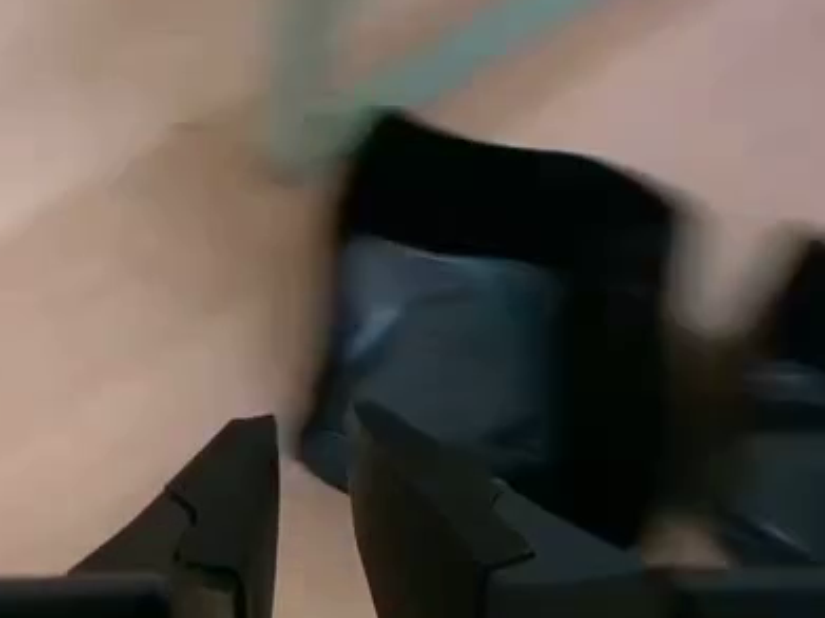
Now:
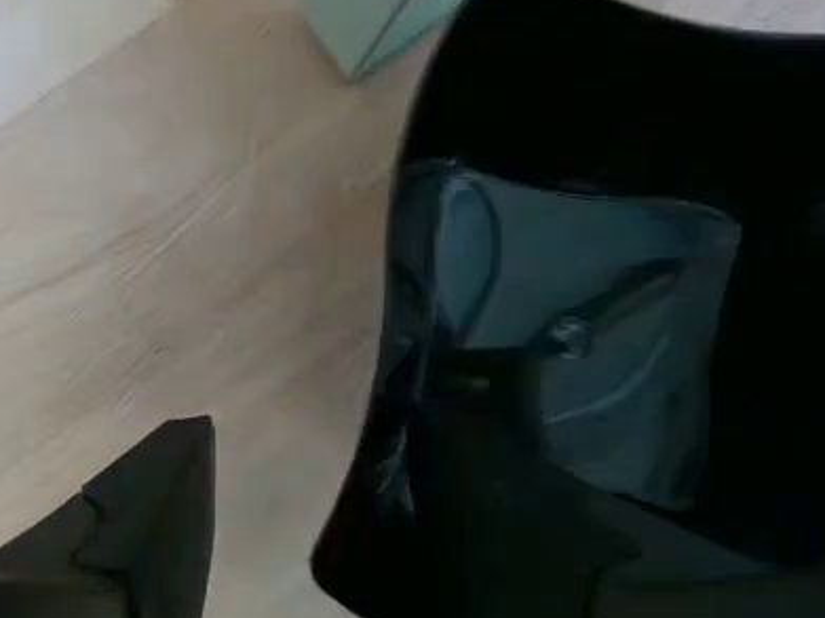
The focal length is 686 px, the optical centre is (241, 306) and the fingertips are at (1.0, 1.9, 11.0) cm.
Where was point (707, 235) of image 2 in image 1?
[531, 284]
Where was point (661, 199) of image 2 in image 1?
[499, 259]
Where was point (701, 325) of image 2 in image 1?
[535, 346]
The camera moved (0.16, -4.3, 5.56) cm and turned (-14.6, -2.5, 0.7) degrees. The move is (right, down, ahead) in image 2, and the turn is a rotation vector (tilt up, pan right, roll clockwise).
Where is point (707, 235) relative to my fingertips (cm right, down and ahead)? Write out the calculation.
Same point in image 1: (531, 284)
Lens distortion: small
With the camera's turn undone = (531, 284) rotated by (14.6, 2.5, -0.7) degrees = (579, 97)
Disparity in y = 97 - 235 = -138 px
Pixels from centre = 97 - 306 = -209 px
Depth = (focal length * move down - pixels from centre * move ahead) / disparity = (686 * (-4.3) - (-209) * 5.56) / (-138) = (-2949.8 - (-1162.04)) / (-138) = -1787.76 / (-138) = 13.0 cm
Right of the camera = (x - centre x) * depth / focal length = (707 - 241) * 13.0 / 686 = 8.8 cm
Down from the camera = (y - centre y) * depth / focal length = (235 - 306) * 13.0 / 686 = -1.3 cm
Offset = (right, down, depth) - fingertips = (8.8, -1.3, 13.0) - (1.0, 1.9, 11.0) = (7.8, -3.2, 2.0) cm
If I closed now, would that point be between the fingertips? no
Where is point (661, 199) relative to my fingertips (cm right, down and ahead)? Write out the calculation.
Same point in image 1: (499, 259)
Lens distortion: small
With the camera's turn undone = (499, 259) rotated by (14.6, 2.5, -0.7) degrees = (547, 70)
Disparity in y = 70 - 199 = -129 px
Pixels from centre = 70 - 306 = -236 px
Depth = (focal length * move down - pixels from centre * move ahead) / disparity = (686 * (-4.3) - (-236) * 5.56) / (-129) = (-2949.8 - (-1312.16)) / (-129) = -1637.64 / (-129) = 12.7 cm
Right of the camera = (x - centre x) * depth / focal length = (661 - 241) * 12.7 / 686 = 7.8 cm
Down from the camera = (y - centre y) * depth / focal length = (199 - 306) * 12.7 / 686 = -2.0 cm
Offset = (right, down, depth) - fingertips = (7.8, -2.0, 12.7) - (1.0, 1.9, 11.0) = (6.8, -3.9, 1.7) cm
If I closed now, would that point be between the fingertips? no
